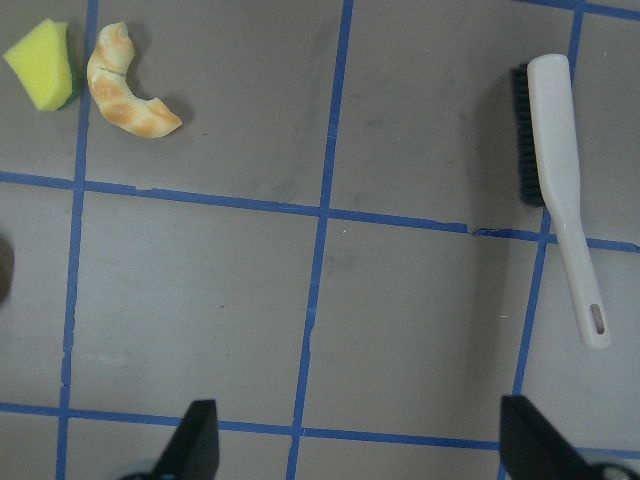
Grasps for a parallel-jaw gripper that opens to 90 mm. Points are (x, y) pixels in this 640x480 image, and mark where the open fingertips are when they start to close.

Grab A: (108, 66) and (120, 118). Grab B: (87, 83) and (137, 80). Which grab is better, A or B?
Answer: B

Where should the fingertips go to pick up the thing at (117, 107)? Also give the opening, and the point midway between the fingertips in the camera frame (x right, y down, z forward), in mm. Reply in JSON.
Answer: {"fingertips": [[91, 111], [141, 81]], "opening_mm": 57, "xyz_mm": [-203, -136, 448]}

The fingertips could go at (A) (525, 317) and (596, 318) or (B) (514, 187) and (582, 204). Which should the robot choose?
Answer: B

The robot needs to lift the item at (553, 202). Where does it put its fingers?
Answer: [[525, 206], [582, 194]]

